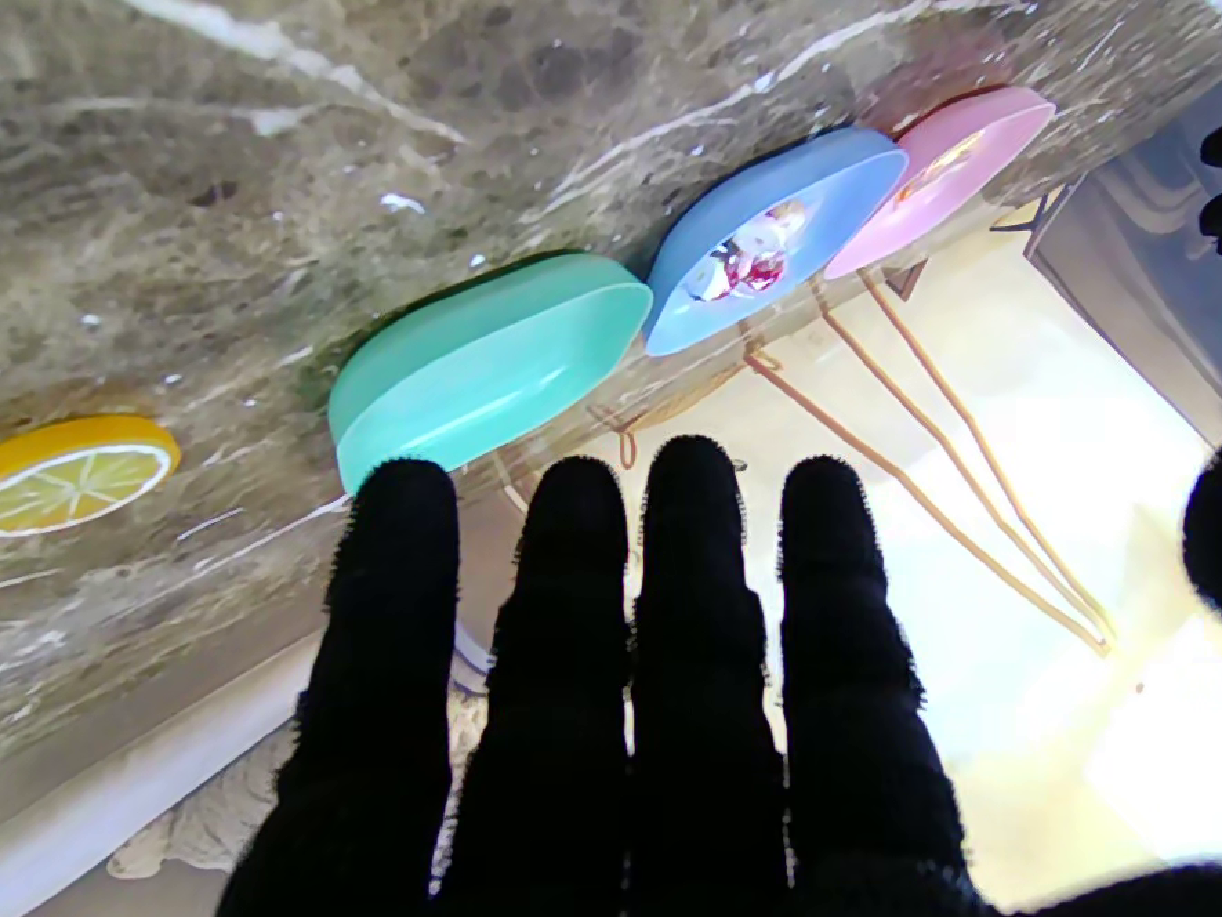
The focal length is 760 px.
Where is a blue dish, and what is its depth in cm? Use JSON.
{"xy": [746, 206], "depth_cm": 29.1}
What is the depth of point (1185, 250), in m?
0.960
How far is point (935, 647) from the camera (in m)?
0.723
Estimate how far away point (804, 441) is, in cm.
74.9
